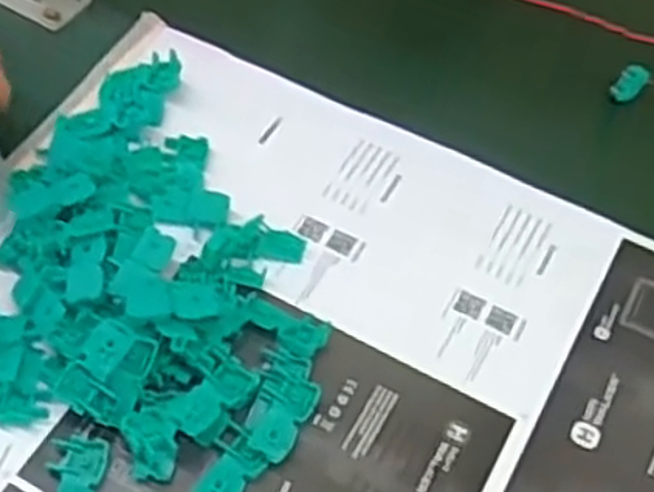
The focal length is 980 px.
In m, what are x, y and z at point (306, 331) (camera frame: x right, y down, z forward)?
(-0.010, 0.042, 0.478)

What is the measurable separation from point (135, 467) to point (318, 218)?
174 mm

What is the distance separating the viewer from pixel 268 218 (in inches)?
20.70

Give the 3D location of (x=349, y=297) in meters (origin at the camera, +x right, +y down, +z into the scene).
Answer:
(0.011, 0.026, 0.503)

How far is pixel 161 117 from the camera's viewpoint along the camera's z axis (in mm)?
557

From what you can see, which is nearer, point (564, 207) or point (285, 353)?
point (285, 353)

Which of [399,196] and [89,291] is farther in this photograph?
[399,196]

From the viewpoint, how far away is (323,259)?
1.690 ft

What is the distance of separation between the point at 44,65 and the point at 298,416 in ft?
0.914

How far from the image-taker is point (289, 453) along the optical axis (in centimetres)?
44.2

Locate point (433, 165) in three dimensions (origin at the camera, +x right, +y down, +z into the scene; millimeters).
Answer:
(59, -45, 563)

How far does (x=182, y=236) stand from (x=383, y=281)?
0.350 ft

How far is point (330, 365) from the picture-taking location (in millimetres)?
477

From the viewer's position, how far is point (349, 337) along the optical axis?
487 mm

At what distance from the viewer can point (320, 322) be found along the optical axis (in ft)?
1.594

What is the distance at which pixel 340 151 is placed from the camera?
56.4cm

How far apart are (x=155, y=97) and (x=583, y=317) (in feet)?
0.866

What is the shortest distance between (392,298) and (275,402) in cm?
9.3

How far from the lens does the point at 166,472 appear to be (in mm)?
430

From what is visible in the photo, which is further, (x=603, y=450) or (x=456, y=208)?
(x=456, y=208)

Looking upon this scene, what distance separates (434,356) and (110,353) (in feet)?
0.522
